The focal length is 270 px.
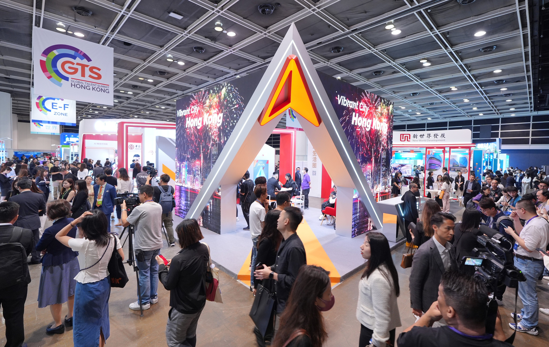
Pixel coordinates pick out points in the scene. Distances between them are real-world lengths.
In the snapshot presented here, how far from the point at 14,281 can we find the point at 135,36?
23.4ft

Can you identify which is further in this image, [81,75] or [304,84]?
[81,75]

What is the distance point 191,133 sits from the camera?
712 cm

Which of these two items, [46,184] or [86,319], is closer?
[86,319]

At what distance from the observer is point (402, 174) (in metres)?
13.1

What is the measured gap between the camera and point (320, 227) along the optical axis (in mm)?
6902

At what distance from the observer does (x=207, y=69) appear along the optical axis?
10.2m

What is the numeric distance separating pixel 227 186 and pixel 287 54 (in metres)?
3.03

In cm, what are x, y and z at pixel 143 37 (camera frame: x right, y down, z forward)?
(-363, -376, 753)

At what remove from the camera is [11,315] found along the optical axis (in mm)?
2338

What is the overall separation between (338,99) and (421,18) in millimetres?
2965

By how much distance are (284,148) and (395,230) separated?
7472 millimetres

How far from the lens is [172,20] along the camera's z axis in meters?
6.56

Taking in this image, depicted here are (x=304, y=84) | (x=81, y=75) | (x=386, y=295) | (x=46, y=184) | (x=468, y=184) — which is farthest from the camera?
(x=468, y=184)

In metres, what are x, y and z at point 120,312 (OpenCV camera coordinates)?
(-1.84, 1.65, 3.24)

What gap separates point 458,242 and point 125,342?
3.55 metres

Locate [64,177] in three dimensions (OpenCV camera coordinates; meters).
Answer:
(-5.62, 0.12, 7.29)

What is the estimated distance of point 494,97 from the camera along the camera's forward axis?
14031 millimetres

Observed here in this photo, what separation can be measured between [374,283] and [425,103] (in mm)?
16836

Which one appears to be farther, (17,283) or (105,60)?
(105,60)

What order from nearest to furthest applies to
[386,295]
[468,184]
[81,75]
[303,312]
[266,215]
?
[303,312] → [386,295] → [266,215] → [81,75] → [468,184]

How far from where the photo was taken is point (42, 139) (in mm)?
24938

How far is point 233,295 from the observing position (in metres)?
3.65
